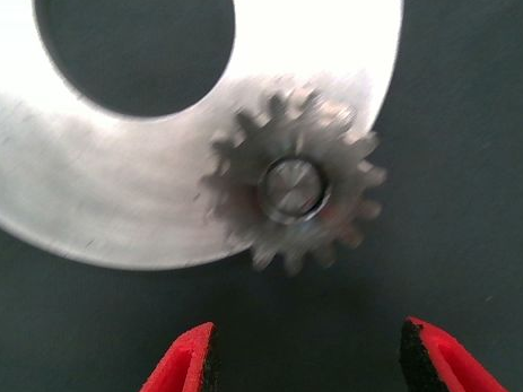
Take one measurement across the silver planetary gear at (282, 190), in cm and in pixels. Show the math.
Real span ≈ 3.6 cm
Endpoints: (229, 231), (356, 135)
Apparent span = √((356 − 229)² + (231 − 135)²) = 159 px
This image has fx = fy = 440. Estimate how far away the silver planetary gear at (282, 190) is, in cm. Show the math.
Depth = focal length × real span ÷ apparent span = 440 × 3.6 ÷ 159 = 10.0 cm
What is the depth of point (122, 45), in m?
0.117
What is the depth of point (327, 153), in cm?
9.6
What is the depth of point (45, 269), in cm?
13.4
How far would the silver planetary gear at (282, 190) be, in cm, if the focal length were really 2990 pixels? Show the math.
Depth = focal length × real span ÷ apparent span = 2990 × 3.6 ÷ 159 = 67.7 cm
